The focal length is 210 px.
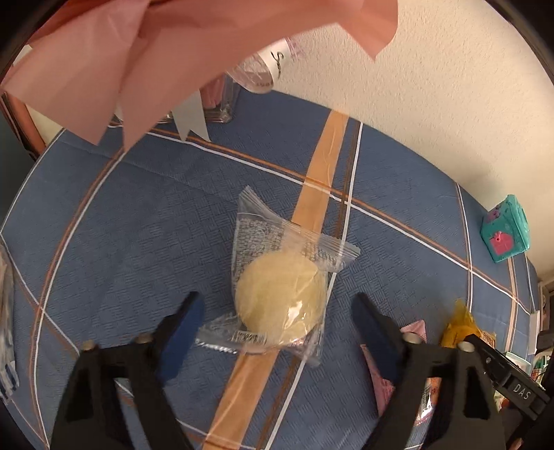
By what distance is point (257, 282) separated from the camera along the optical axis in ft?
0.360

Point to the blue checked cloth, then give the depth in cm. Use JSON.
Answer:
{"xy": [139, 225], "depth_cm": 15.0}

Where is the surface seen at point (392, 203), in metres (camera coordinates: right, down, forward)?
(0.123, -0.037, 0.199)

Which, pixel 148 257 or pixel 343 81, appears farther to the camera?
pixel 343 81

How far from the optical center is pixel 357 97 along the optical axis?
0.223 metres

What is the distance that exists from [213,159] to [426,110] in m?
0.279

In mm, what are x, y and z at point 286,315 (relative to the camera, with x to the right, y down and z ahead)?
(5, 40, 104)

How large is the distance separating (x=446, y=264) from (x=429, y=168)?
0.152m

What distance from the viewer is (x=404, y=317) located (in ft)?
0.509

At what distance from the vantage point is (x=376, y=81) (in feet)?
0.631

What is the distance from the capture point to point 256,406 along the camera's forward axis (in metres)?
0.115

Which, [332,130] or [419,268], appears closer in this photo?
[419,268]

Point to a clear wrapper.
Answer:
(280, 305)

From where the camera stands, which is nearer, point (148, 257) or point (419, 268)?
point (148, 257)

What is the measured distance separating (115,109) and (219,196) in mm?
113

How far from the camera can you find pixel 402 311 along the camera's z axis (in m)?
0.157

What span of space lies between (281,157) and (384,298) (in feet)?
0.527

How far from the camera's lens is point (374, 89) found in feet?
0.666

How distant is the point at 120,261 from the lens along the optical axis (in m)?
0.136

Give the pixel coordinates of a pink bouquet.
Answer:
(173,52)
